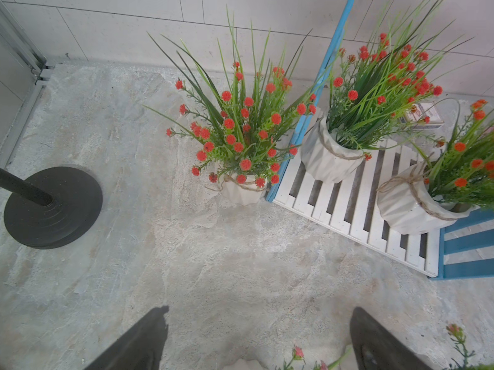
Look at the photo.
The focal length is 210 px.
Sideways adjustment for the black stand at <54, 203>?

left by 284 millimetres

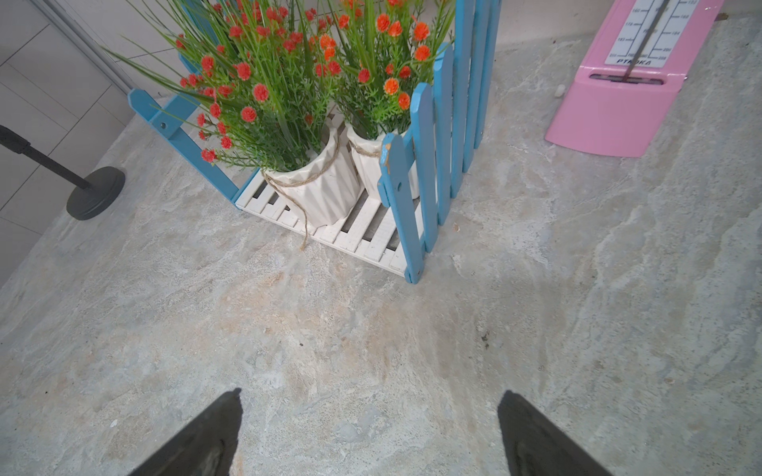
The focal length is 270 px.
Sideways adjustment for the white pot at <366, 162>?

left by 7 millimetres

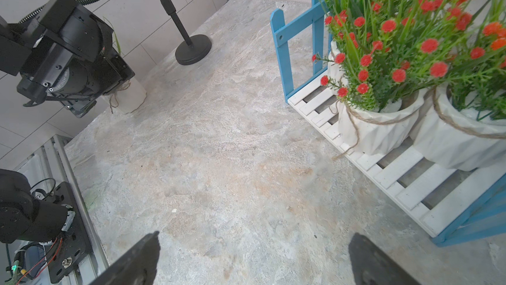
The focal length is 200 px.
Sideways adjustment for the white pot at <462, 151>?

right by 229 millimetres

